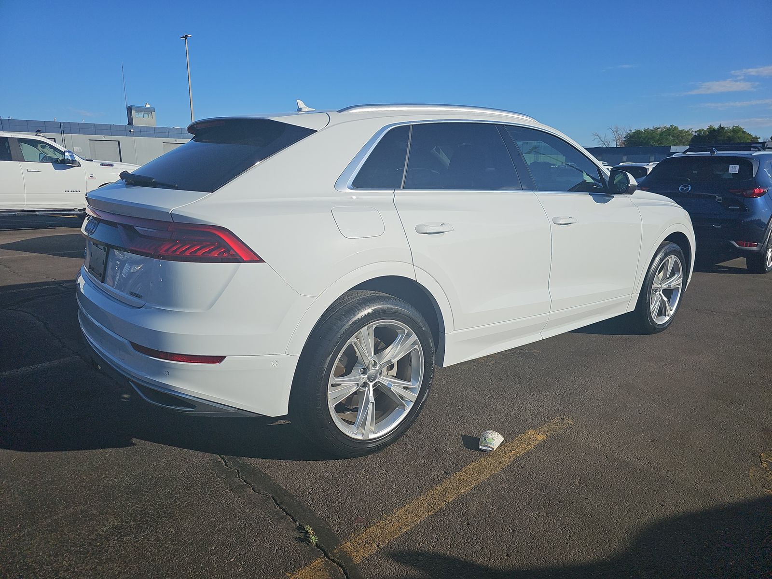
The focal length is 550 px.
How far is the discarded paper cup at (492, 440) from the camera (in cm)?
311.5
